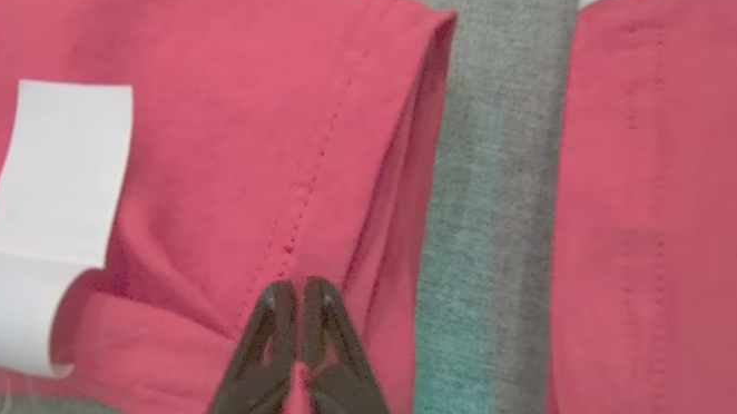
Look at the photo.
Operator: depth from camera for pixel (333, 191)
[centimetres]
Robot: 11.1 centimetres
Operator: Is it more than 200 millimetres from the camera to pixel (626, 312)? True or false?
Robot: false
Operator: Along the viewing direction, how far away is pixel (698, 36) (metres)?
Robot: 0.127 metres
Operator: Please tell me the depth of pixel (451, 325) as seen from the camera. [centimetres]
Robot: 12.5 centimetres
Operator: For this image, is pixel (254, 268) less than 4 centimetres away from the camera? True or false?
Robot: false
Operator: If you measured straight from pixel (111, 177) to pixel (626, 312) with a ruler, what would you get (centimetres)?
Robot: 10.1 centimetres
